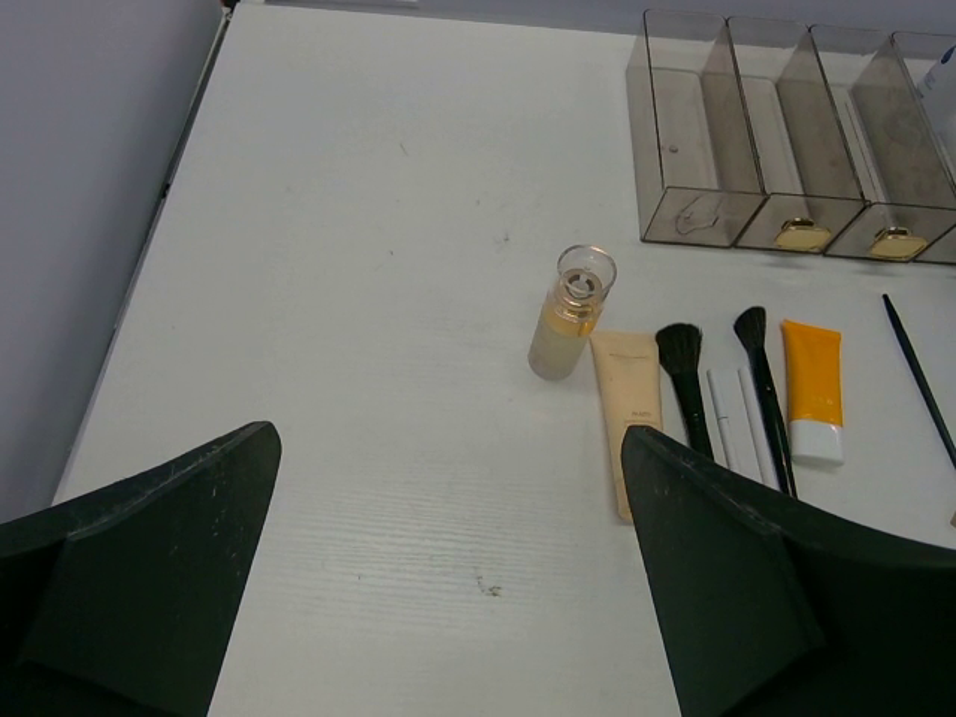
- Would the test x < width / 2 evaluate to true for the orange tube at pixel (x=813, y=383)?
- No
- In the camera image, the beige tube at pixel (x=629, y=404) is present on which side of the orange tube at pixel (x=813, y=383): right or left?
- Left
